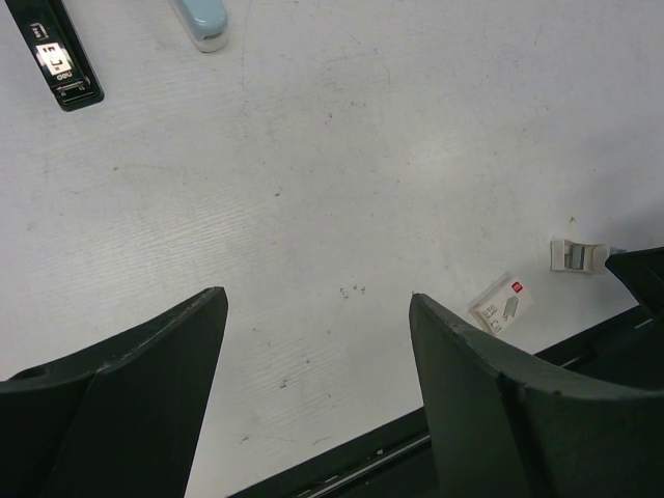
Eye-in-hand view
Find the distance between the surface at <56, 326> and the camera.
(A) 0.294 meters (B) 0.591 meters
A

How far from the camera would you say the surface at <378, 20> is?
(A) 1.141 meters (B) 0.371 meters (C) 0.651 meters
B

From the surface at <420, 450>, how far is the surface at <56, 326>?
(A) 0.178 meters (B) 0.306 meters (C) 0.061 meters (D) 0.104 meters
B

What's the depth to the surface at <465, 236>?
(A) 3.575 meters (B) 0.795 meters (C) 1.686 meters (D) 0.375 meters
D

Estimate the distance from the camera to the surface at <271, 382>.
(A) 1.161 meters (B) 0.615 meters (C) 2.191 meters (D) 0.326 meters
D

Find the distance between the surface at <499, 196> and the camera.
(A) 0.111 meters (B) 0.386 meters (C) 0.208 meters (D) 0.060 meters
B

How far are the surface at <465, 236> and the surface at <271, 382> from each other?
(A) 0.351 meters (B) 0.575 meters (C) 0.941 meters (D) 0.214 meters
D

